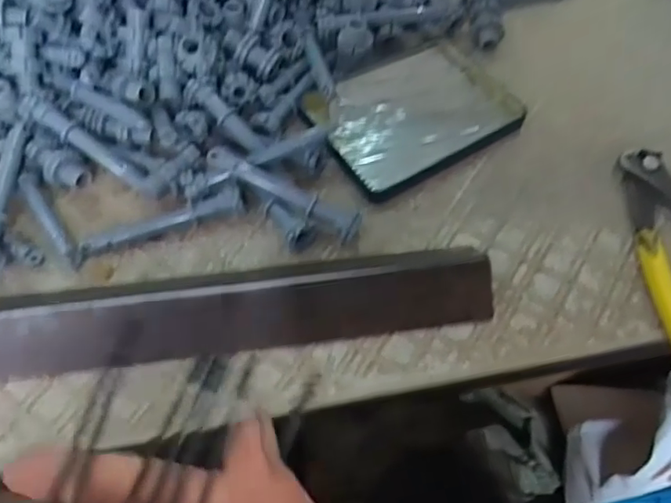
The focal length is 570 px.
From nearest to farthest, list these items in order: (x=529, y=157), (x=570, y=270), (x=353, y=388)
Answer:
(x=353, y=388)
(x=570, y=270)
(x=529, y=157)

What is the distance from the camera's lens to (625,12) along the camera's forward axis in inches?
17.76

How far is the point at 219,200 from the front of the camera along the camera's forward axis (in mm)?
333

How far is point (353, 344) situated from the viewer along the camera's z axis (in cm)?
30.6

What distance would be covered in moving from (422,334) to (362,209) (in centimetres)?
8.8

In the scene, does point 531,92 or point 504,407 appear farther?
point 504,407

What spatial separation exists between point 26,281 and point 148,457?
0.548ft

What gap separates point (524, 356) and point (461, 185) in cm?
11.5

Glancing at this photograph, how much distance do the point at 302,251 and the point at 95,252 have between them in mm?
118

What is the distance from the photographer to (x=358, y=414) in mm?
916

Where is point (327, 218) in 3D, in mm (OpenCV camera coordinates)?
(-5, -19, 325)

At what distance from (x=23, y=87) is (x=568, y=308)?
35.4 cm

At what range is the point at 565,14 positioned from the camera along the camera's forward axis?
0.45 m

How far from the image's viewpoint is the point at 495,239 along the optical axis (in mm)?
342

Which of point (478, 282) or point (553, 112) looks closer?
point (478, 282)

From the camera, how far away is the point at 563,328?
312 mm

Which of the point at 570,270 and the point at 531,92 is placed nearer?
the point at 570,270

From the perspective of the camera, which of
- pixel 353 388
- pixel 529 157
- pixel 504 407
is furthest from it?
pixel 504 407

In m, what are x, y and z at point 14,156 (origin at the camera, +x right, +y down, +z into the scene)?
(-0.190, -0.056, 0.338)

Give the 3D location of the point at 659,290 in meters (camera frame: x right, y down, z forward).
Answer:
(0.179, 0.021, 0.316)

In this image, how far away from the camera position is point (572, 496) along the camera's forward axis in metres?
0.74

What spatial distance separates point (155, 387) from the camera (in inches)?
8.73

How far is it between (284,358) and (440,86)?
0.23 meters
